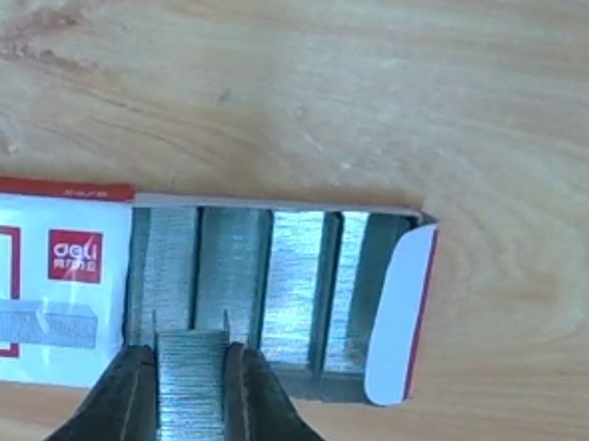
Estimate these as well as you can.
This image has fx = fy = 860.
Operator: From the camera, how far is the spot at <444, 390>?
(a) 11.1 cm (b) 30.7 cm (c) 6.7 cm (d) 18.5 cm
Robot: (d)
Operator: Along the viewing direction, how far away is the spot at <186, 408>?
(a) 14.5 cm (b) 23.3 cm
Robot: (a)
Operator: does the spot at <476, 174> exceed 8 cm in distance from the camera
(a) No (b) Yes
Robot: (b)
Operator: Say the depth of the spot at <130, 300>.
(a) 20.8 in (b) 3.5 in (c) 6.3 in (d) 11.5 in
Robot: (c)
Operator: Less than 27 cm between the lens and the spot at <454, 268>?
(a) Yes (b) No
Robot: (a)
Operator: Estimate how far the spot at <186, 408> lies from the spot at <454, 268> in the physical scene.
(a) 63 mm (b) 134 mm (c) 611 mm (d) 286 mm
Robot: (a)
